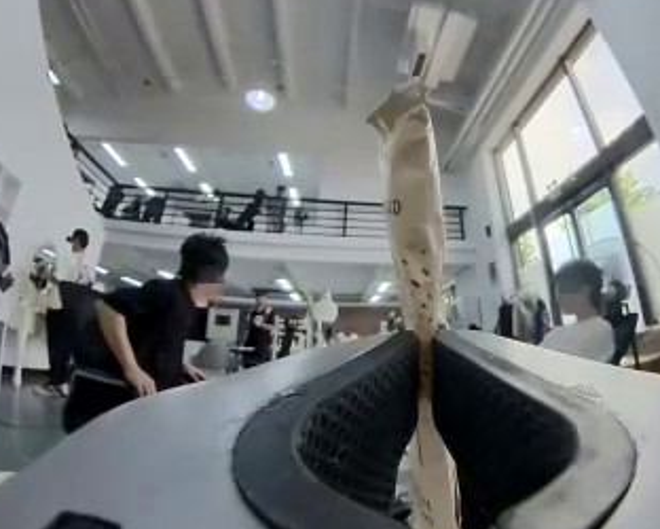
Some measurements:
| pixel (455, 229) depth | 20 ft |
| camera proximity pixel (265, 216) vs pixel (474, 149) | pixel (474, 149) |
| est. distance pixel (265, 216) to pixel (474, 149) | 15 ft |
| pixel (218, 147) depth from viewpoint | 21 ft |
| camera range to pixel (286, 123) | 21 ft |
